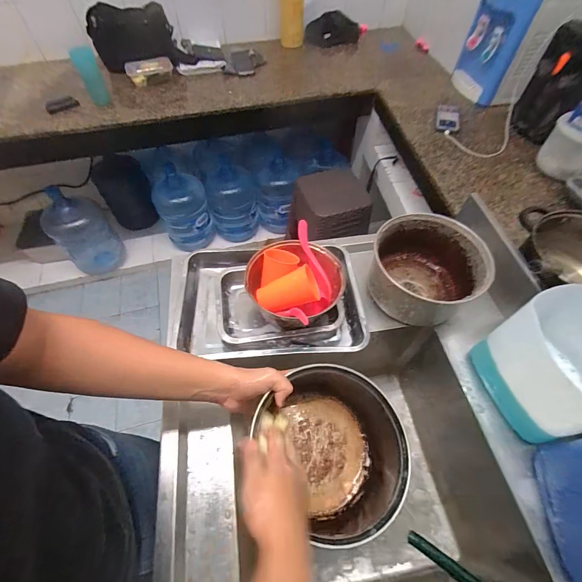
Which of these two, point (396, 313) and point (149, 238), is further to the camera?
point (149, 238)

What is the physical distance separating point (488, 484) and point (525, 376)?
0.429 metres

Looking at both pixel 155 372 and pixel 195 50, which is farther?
pixel 195 50

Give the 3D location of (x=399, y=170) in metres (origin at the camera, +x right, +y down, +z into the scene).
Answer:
(0.447, -0.493, 1.273)

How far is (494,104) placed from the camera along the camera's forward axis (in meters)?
1.103

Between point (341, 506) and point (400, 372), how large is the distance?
437 mm

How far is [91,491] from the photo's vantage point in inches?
12.92

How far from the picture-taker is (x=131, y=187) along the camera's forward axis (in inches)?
72.46

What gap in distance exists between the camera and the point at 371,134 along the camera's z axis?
1.334 metres

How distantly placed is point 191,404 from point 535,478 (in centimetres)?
65.5

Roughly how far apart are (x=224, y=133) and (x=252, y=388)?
4.066 ft

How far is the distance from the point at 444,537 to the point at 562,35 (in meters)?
1.320

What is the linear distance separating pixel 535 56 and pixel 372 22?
122.6cm

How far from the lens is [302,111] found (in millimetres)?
1364

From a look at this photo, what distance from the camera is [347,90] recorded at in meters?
1.285

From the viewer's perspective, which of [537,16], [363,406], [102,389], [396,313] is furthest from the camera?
[537,16]

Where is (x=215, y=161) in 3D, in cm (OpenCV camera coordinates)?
(-37.1, -63.4, 151.6)

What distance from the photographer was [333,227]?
1.384m

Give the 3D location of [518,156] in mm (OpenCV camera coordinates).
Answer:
(705, -418, 963)

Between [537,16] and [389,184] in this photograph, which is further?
[389,184]

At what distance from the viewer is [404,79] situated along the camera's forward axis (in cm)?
128.5

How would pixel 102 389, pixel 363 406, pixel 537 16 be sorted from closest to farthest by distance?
pixel 102 389, pixel 363 406, pixel 537 16

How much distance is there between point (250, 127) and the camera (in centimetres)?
133.0
